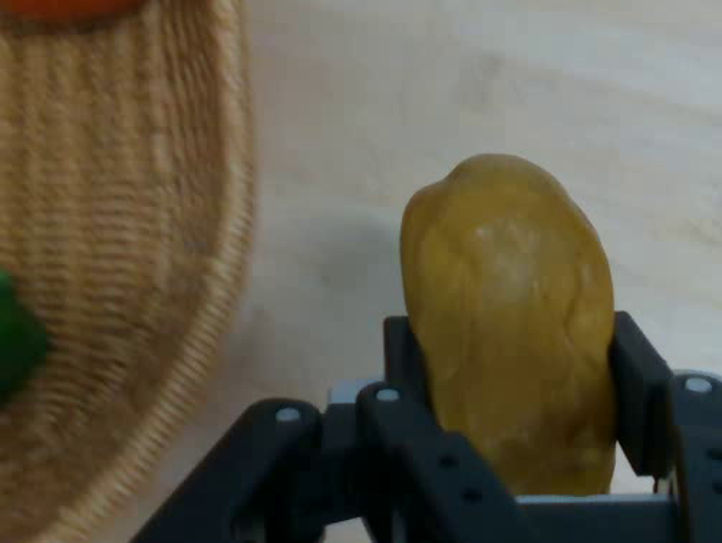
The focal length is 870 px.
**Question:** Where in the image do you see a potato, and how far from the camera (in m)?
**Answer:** (511, 323), 0.172 m

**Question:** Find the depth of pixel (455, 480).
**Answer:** approx. 0.113 m

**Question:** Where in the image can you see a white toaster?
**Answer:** I can't answer that: there isn't a white toaster in the photo.

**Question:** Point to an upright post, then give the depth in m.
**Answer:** I can't answer that: there isn't an upright post in the photo.

